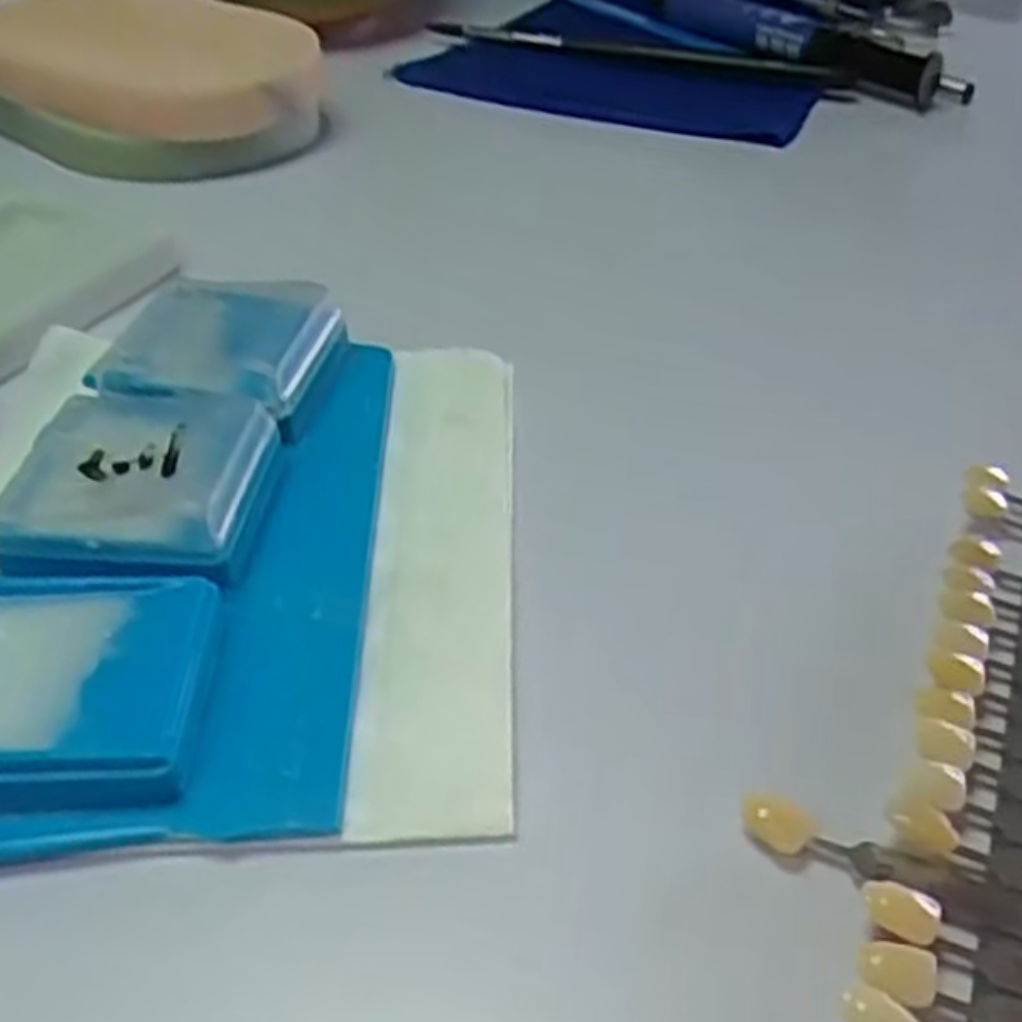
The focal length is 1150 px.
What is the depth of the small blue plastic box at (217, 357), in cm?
25.3
